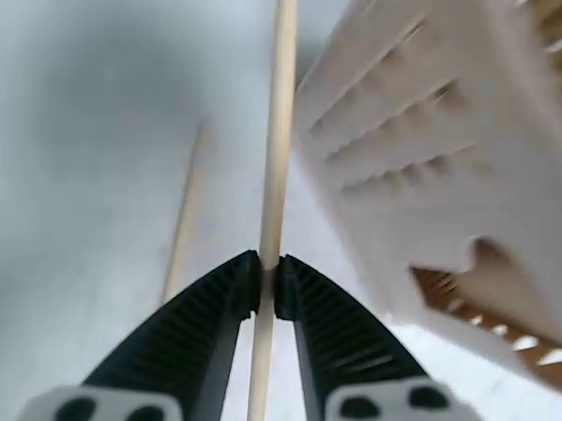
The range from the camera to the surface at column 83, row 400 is 0.075 metres.
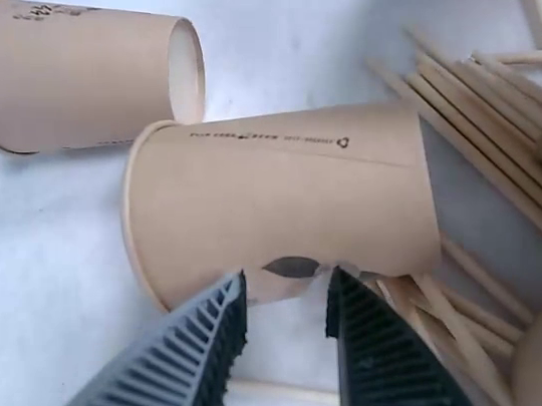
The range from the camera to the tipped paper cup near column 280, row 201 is 0.126 metres.
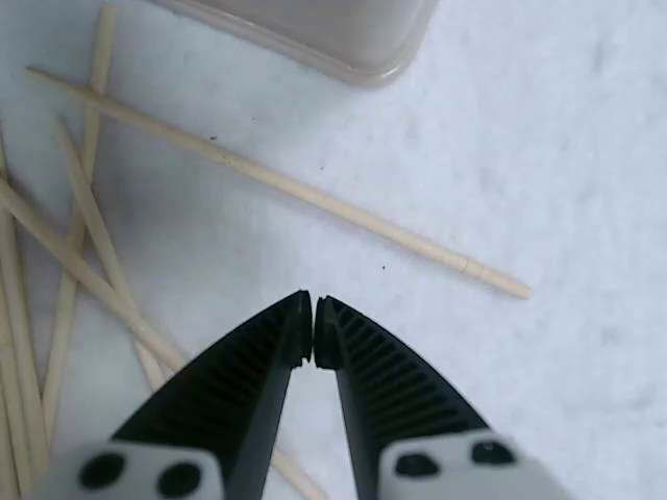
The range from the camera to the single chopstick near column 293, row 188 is 0.170 metres.
